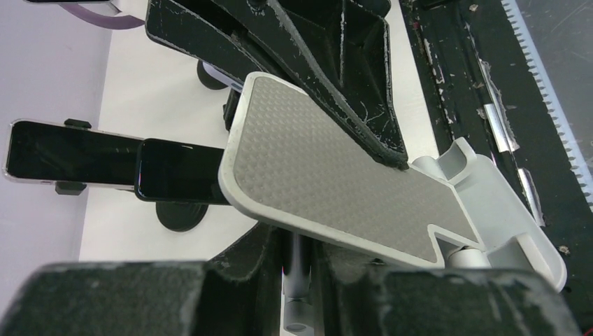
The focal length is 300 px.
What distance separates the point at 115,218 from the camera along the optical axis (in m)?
0.603

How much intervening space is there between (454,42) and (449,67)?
0.042 m

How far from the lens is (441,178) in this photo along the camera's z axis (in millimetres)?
125

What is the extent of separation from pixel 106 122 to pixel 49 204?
0.705ft

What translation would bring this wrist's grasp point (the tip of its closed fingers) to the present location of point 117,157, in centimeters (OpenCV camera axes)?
(-23.8, -3.4, 24.1)

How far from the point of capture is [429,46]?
459 mm

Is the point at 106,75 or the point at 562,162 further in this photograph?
the point at 106,75

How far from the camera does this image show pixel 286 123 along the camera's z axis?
0.096 m

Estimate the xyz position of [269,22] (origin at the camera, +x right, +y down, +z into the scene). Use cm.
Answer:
(-1.2, -5.6, 11.4)

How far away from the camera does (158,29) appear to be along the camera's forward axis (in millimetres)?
133

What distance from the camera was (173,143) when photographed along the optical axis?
37.0cm

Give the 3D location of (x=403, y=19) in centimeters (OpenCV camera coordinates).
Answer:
(16.8, -24.5, 49.1)

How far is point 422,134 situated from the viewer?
428mm

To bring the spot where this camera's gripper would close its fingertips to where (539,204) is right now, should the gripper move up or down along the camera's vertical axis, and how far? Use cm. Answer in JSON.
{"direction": "down", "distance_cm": 2.3}

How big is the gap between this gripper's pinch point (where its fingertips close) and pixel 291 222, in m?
0.077

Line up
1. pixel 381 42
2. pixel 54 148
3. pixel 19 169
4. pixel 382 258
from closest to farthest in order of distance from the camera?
pixel 382 258
pixel 381 42
pixel 19 169
pixel 54 148

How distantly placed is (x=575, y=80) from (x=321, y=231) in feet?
1.525

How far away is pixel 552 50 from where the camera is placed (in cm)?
39.2

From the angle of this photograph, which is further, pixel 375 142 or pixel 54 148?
pixel 54 148

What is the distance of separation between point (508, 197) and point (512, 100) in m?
0.357

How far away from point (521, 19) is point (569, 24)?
0.179 feet

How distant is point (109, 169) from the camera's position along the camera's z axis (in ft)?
1.248

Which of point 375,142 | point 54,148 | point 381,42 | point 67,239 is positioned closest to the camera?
point 375,142

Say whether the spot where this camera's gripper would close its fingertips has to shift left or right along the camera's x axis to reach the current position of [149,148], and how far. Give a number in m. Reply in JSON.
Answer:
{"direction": "left", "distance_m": 0.175}

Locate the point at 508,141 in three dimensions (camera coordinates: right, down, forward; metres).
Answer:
(0.263, -0.035, 0.380)

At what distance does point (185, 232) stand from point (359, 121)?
0.494m

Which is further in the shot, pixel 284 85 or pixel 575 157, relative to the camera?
pixel 575 157
